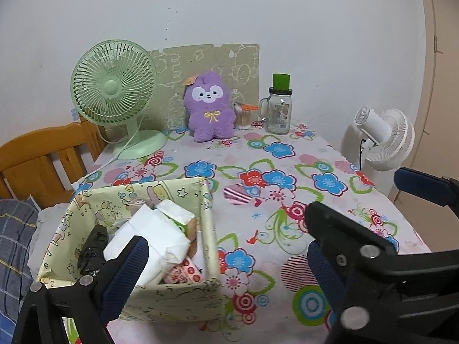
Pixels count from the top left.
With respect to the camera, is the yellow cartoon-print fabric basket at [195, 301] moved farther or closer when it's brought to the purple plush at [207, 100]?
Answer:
Farther.
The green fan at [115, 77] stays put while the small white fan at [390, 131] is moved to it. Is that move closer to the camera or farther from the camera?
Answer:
Closer.
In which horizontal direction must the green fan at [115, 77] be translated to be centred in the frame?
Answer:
Right.
